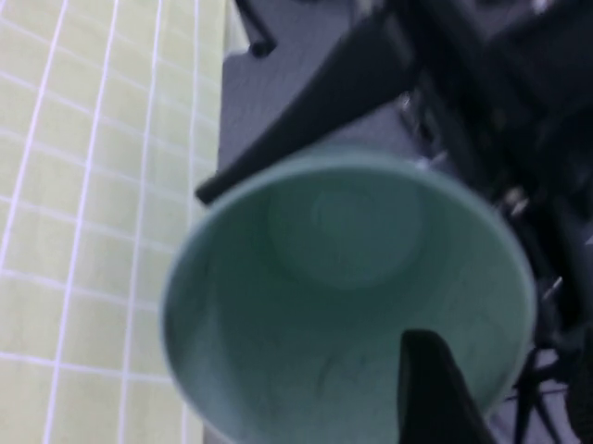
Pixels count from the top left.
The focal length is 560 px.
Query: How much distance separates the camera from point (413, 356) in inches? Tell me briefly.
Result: I'd say 3.9 inches.
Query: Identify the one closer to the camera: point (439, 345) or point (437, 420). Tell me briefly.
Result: Point (437, 420).
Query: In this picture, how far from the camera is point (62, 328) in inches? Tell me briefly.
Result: It's roughly 11.1 inches from the lens.
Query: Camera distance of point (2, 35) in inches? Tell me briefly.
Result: I'd estimate 13.8 inches.
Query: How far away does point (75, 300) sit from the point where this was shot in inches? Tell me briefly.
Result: Looks like 11.6 inches.
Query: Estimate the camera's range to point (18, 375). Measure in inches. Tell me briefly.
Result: It's roughly 10.2 inches from the lens.
